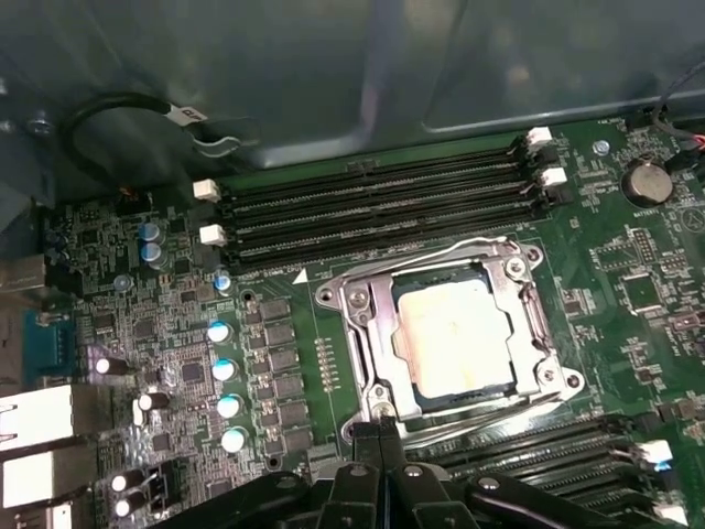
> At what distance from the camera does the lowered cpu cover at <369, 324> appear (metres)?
Roughly 0.177 metres.
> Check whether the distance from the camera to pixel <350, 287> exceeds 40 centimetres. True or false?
false
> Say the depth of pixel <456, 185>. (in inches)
It's 7.9 inches away.
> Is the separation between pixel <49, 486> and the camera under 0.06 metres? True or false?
false
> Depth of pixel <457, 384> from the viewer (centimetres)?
Pixel <457, 384> sits about 17.1 centimetres away.
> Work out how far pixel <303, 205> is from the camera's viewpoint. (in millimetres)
Pixel <303, 205> sits about 192 millimetres away.
